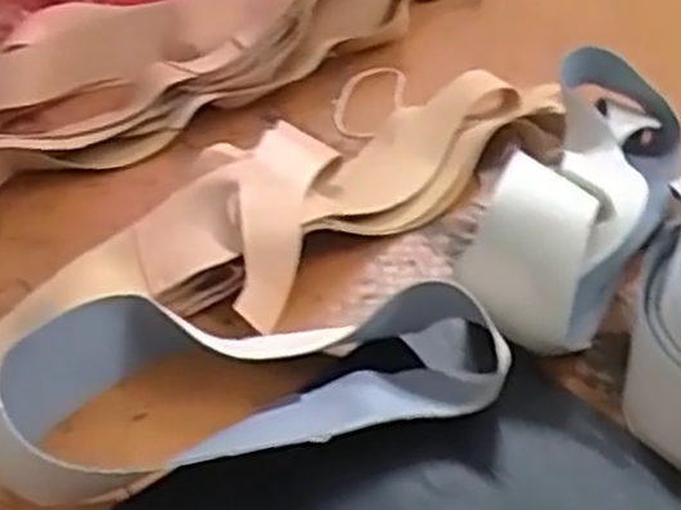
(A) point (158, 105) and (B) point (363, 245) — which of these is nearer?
(B) point (363, 245)

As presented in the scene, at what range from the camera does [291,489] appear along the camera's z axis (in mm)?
421

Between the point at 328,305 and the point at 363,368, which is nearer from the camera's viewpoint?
the point at 363,368

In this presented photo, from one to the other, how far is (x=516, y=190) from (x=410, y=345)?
3.89 inches

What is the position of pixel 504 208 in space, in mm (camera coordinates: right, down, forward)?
(80, -23, 436)

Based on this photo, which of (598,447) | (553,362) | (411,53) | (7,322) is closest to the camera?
(598,447)

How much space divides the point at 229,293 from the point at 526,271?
7.08 inches

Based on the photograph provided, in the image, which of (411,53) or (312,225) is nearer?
(312,225)

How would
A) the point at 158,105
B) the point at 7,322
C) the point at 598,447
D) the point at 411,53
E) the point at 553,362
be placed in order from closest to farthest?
the point at 598,447, the point at 553,362, the point at 7,322, the point at 158,105, the point at 411,53

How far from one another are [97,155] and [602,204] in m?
0.372

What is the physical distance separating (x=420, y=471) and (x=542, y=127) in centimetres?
27.0

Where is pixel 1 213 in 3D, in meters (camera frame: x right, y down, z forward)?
(-0.219, -0.027, 0.611)

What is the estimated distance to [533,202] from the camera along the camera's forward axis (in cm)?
43.0

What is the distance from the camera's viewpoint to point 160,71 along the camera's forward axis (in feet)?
2.246

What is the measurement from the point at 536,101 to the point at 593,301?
0.175 metres

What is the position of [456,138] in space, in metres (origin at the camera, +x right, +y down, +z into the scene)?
(0.078, -0.078, 0.607)

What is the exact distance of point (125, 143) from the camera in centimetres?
66.0

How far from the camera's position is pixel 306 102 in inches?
26.74

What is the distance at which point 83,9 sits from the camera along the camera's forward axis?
28.21 inches

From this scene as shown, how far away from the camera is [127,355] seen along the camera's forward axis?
49.5 cm

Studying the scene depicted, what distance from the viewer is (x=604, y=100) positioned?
591 millimetres

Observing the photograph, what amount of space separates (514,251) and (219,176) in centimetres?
19.6

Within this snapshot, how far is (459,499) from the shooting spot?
40.7 cm
